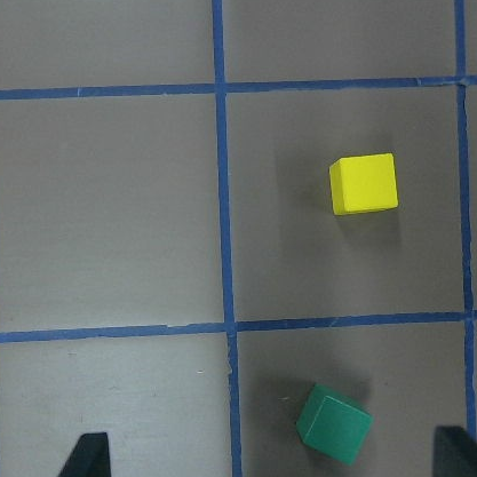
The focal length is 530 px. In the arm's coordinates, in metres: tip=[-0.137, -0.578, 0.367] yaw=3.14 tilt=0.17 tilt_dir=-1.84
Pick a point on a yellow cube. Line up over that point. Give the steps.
Yellow cube: pixel (362, 180)
Where the gripper would land: (226, 327)
Error right in the image ≈ 0.125 m
Error up in the image ≈ 0.135 m
Image right, in the arm's axes = (cos(yaw), sin(yaw)) = (cos(3.14), sin(3.14)) = (-1.000, 0.002)
Image up, in the arm's axes = (-sin(yaw), cos(yaw)) = (-0.002, -1.000)
Move = error right × image right + error up × image up = 0.125 × (-1.000, 0.002) + 0.135 × (-0.002, -1.000) = (-0.125, -0.135) m
Target = tip + move = (-0.137, -0.578) + (-0.125, -0.135) = (-0.262, -0.713) m
Length of the move = √((-0.125)² + (-0.135)²) = 0.184 m
Lined up before the move (within 0.02 m)? 0.184 ≥ 0.02, so no
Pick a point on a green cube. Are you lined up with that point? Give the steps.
Green cube: pixel (333, 423)
Where the gripper would land: (226, 327)
Error right in the image ≈ 0.093 m
Error up in the image ≈ -0.085 m
Image right, in the arm's axes = (cos(yaw), sin(yaw)) = (cos(3.14), sin(3.14)) = (-1.000, 0.002)
Image up, in the arm's axes = (-sin(yaw), cos(yaw)) = (-0.002, -1.000)
Move = error right × image right + error up × image up = 0.093 × (-1.000, 0.002) + (-0.085) × (-0.002, -1.000) = (-0.093, 0.085) m
Target = tip + move = (-0.137, -0.578) + (-0.093, 0.085) = (-0.230, -0.493) m
Length of the move = √((-0.093)² + 0.085²) = 0.126 m
Lined up (within 0.02 m)? 0.126 ≥ 0.02, so no
